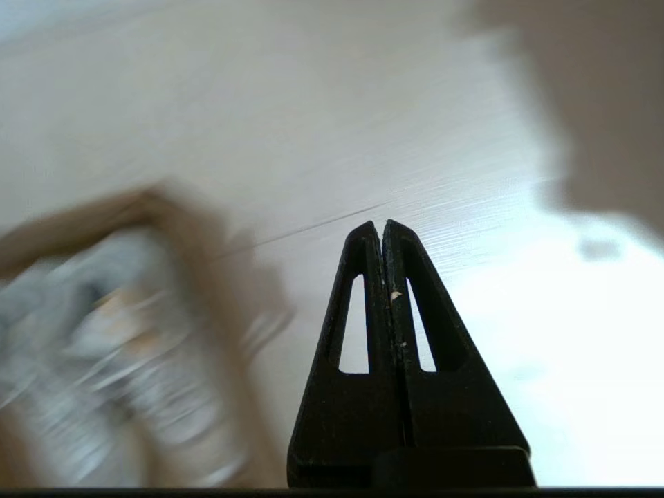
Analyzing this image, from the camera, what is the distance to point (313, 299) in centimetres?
54.2

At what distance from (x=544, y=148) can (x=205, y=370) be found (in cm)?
48.2

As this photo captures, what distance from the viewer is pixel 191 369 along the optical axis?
1.611 feet

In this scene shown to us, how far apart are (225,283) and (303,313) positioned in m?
0.102

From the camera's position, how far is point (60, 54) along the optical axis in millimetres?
560

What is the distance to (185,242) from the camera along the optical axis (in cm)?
54.8

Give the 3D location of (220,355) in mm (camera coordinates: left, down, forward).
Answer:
(132, 127, 531)

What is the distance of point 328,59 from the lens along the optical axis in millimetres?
551

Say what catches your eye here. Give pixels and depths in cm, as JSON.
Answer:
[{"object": "box", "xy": [189, 228], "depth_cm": 54.8}]

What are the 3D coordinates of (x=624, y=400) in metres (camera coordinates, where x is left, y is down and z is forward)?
(-0.354, 0.184, 0.525)

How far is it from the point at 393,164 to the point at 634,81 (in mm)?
317

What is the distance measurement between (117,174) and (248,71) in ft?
0.673

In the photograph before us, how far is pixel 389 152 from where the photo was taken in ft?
1.787

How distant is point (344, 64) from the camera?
0.550 meters

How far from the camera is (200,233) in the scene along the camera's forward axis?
54.8 centimetres
